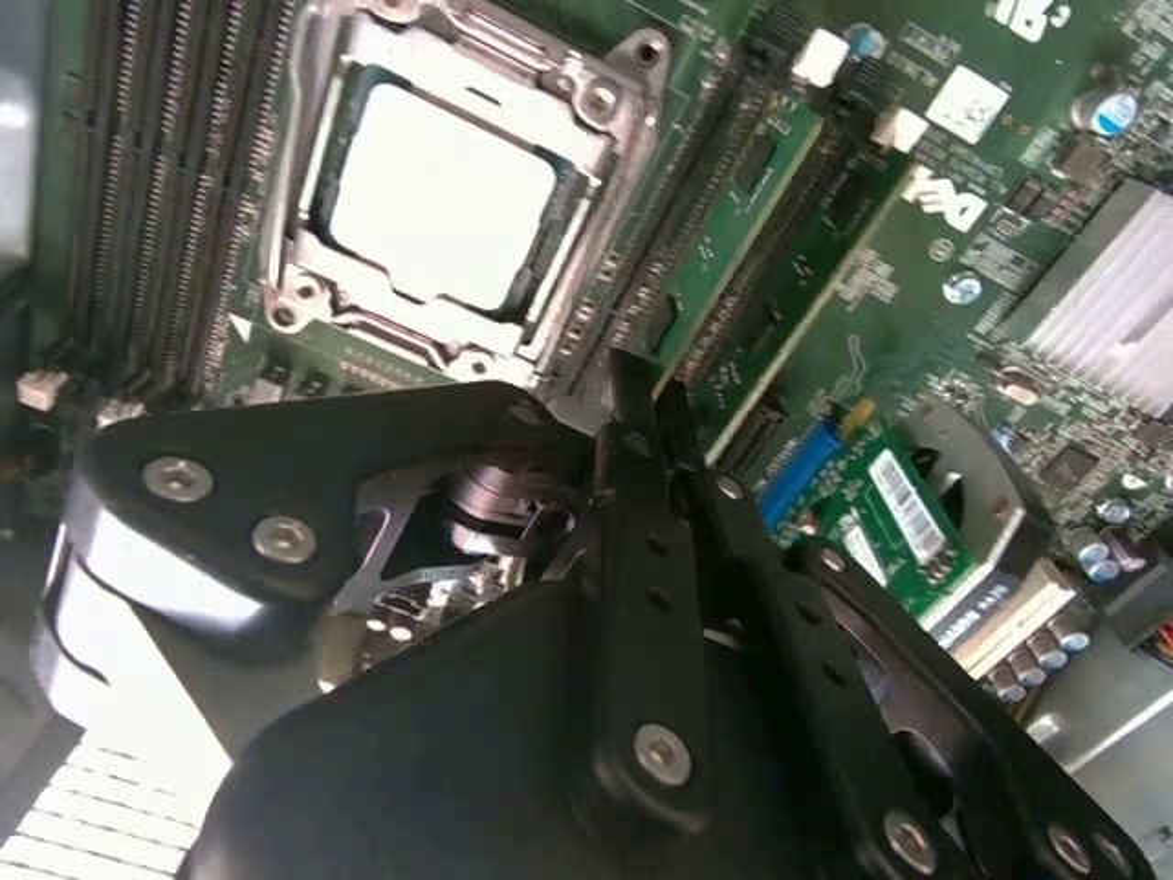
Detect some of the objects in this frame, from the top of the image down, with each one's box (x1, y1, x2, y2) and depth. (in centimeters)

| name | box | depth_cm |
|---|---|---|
| black memory slot | [178, 0, 293, 387] | 16.6 |
| black memory slot | [66, 0, 121, 339] | 15.4 |
| black memory slot | [108, 0, 176, 370] | 17.9 |
| black memory slot | [128, 0, 225, 372] | 17.7 |
| black memory slot | [148, 0, 244, 380] | 15.4 |
| green motherboard | [31, 0, 1173, 548] | 16.5 |
| cylindrical capacitor | [1070, 88, 1140, 138] | 14.7 |
| black memory slot | [676, 121, 860, 387] | 15.8 |
| silver heat sink | [1010, 182, 1173, 418] | 16.5 |
| small green circuit board | [779, 418, 973, 616] | 16.5 |
| cylindrical capacitor | [1096, 499, 1133, 526] | 20.5 |
| cylindrical capacitor | [1065, 526, 1111, 568] | 20.6 |
| cylindrical capacitor | [1100, 528, 1149, 574] | 20.1 |
| cylindrical capacitor | [1083, 557, 1122, 583] | 20.8 |
| cylindrical capacitor | [1047, 614, 1091, 653] | 22.3 |
| cylindrical capacitor | [1026, 631, 1069, 673] | 22.7 |
| cylindrical capacitor | [1006, 647, 1047, 689] | 23.1 |
| cylindrical capacitor | [988, 666, 1026, 704] | 23.6 |

